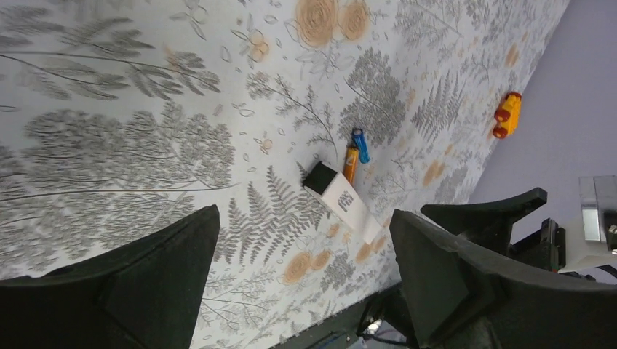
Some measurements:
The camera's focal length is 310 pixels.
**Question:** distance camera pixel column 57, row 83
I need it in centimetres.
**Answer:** 12.8 cm.

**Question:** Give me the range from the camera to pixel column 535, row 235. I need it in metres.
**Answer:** 0.306 m.

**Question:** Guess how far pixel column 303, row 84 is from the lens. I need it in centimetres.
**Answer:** 22.7 cm.

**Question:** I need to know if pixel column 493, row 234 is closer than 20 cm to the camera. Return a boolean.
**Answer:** False

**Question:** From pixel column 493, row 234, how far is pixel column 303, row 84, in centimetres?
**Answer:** 26.5 cm.

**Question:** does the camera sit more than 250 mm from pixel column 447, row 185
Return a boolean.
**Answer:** True

